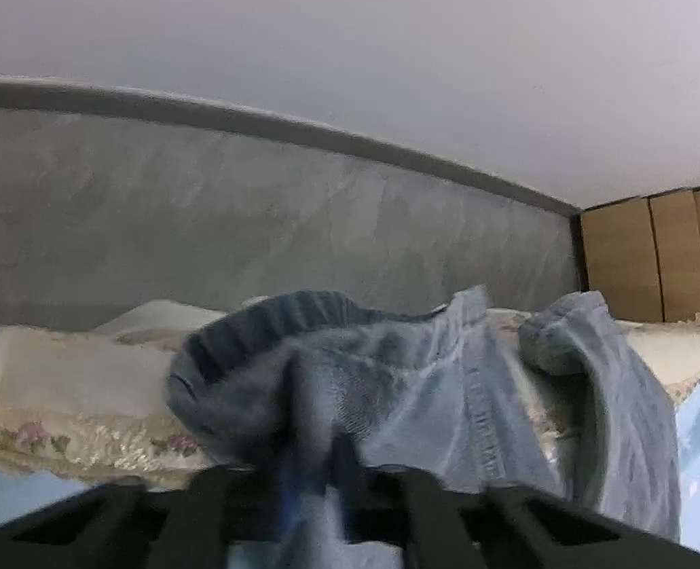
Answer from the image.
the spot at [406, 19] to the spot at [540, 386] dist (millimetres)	459
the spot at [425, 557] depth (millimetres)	66
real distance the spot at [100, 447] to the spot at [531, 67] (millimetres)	721
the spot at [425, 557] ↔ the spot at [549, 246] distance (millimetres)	1377
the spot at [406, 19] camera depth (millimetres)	549
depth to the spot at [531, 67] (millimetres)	655
